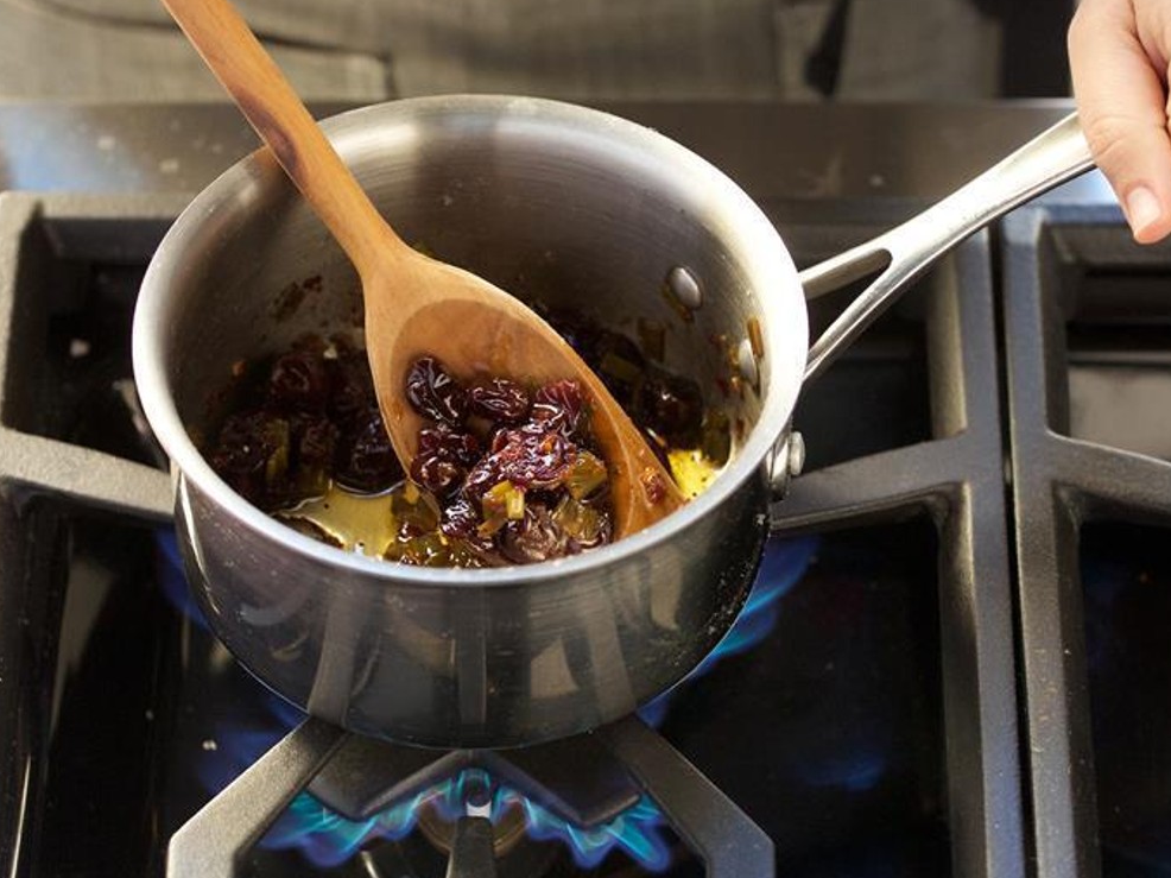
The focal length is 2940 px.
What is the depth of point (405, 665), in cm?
68.0
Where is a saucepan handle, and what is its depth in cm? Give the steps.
Location: (940, 232)
Endpoints: (805, 366), (1080, 132)
Size in the image = sqrt((1080 - 805)^2 + (366 - 132)^2) = 361 px
Physical size: about 9.1 cm
Depth = focal length * physical size / size in the image = 2940 * 9.1 / 361 = 74.1 cm
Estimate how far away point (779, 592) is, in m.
0.793
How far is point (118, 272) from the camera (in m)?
0.830
